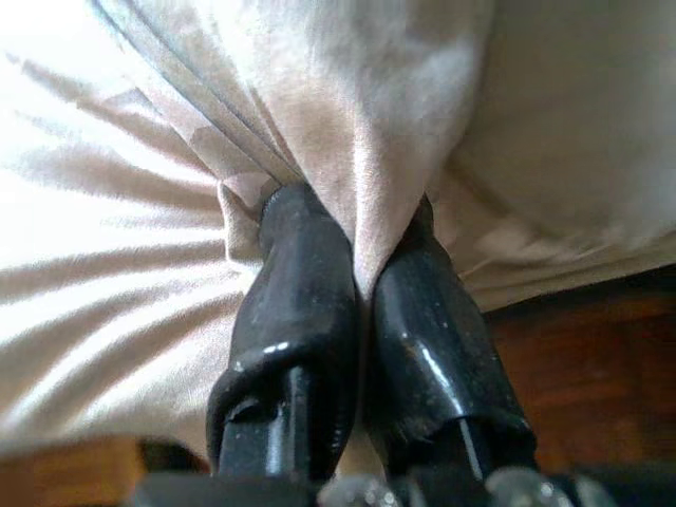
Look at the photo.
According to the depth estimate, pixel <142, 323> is 10cm from the camera.
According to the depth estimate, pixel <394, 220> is 6cm from the camera.
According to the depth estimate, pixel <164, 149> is 10cm from the camera.
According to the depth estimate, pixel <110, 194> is 10cm from the camera.
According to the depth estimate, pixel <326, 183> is 7cm from the camera.
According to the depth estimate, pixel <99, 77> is 9cm from the camera.
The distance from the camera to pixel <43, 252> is 10cm.
